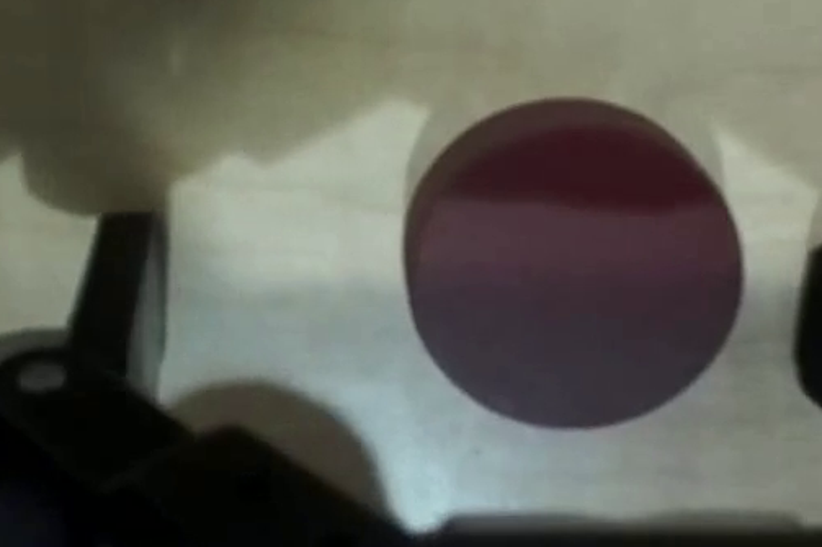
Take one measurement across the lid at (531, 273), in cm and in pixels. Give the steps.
True span ~ 3.8 cm
Opposite edges: (409, 304), (734, 222)
Apparent span = sqrt((734 - 409)**2 + (304 - 222)**2) = 335 px
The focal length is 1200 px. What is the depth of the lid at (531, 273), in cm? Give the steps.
Depth = focal length * true span / apparent span = 1200 * 3.8 / 335 = 13.6 cm
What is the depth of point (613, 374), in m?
0.140
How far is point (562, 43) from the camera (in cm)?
14.7
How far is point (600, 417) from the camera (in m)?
0.143
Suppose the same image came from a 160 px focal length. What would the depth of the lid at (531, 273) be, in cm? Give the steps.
Depth = focal length * true span / apparent span = 160 * 3.8 / 335 = 1.8 cm
